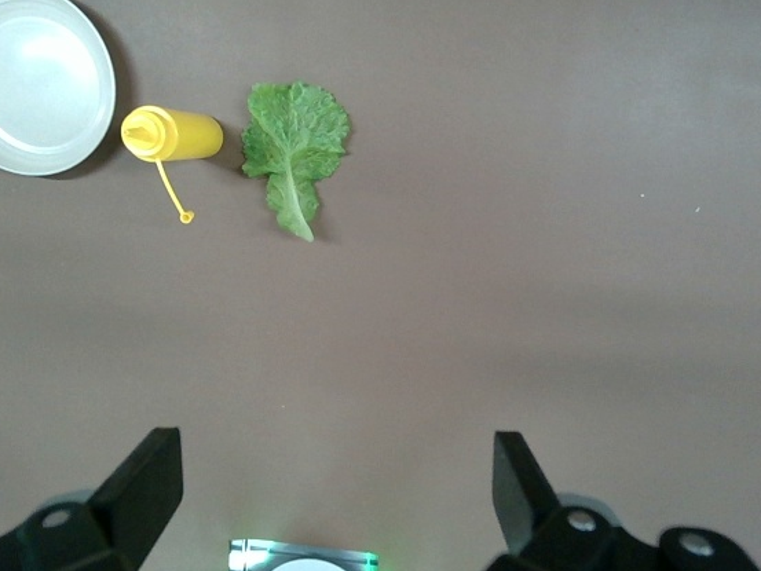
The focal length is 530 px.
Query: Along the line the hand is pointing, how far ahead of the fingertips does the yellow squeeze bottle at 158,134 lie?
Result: approx. 30.3cm
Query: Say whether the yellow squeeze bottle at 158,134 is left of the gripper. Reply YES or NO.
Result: YES
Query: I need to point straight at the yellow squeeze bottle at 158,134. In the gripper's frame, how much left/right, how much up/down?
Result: 17.2cm to the left, 12.4cm up
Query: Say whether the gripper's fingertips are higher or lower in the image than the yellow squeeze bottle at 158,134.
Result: lower
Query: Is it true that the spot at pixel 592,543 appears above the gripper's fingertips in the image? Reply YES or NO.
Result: NO
